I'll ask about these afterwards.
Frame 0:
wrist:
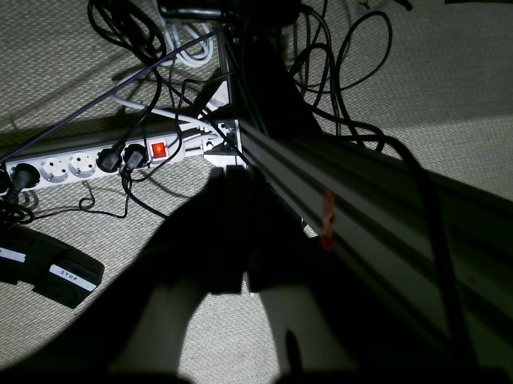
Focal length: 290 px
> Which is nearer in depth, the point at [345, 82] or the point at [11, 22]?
point at [11, 22]
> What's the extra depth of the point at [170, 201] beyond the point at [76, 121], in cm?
10.4
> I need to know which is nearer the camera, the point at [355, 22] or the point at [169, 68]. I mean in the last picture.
point at [169, 68]
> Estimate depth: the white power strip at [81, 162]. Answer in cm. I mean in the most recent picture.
46.8
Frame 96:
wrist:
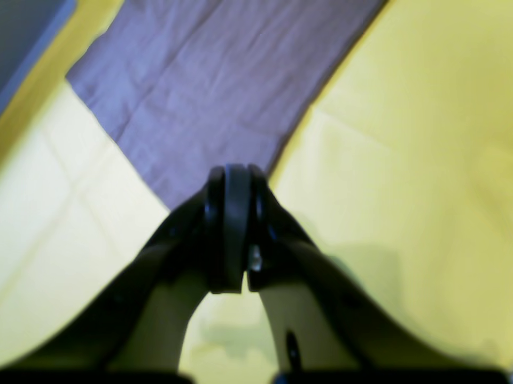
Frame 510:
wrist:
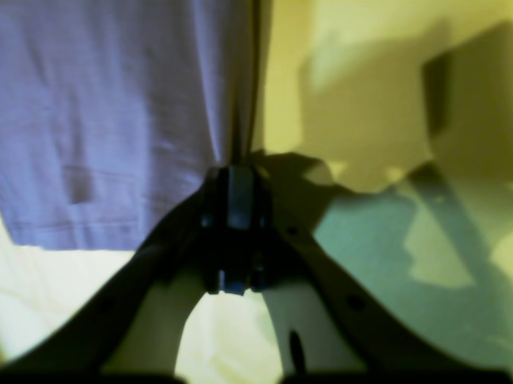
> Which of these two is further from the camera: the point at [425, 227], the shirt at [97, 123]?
shirt at [97, 123]
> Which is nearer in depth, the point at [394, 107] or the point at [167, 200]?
point at [394, 107]
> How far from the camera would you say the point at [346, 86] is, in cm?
10.0
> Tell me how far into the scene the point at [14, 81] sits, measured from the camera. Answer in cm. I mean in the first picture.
46.8
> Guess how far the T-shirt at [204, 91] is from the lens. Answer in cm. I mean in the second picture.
28.5
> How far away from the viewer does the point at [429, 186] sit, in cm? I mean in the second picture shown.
18.8
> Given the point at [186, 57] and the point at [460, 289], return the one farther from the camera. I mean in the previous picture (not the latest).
point at [186, 57]
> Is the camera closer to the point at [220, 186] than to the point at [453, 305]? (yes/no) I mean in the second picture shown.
Yes.
